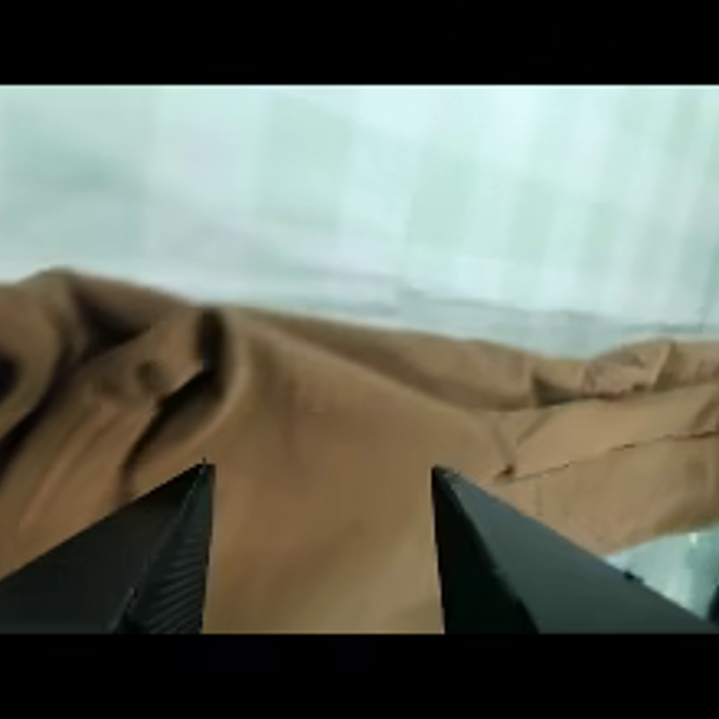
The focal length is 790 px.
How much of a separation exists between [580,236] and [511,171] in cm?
8.3

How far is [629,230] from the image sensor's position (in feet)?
1.500

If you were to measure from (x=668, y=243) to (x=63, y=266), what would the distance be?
1.351 ft

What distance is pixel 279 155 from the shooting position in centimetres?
24.6

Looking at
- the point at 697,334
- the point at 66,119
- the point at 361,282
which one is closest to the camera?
the point at 66,119

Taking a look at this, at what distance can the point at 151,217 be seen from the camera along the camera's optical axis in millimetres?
217

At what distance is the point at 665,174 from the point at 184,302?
352 mm

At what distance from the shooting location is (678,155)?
48.3 cm

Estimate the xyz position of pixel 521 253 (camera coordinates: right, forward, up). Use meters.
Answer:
(0.076, 0.374, 0.050)

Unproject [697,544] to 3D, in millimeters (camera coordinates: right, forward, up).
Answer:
(315, 738, -172)

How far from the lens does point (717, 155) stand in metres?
0.530

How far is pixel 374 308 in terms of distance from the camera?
0.302 m

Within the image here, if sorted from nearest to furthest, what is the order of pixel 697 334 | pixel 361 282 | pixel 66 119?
pixel 66 119 → pixel 361 282 → pixel 697 334

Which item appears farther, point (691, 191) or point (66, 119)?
point (691, 191)

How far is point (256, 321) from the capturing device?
0.254 meters

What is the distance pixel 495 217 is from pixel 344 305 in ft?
0.326

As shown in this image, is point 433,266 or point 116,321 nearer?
point 116,321

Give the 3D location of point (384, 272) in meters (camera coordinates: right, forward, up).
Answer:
(0.009, 0.301, 0.033)

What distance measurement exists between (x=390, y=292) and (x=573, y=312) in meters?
0.161

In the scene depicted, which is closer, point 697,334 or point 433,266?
point 433,266

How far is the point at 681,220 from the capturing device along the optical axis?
0.511 meters

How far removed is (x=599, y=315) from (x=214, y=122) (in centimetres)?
29.6

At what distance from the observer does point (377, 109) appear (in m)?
0.275
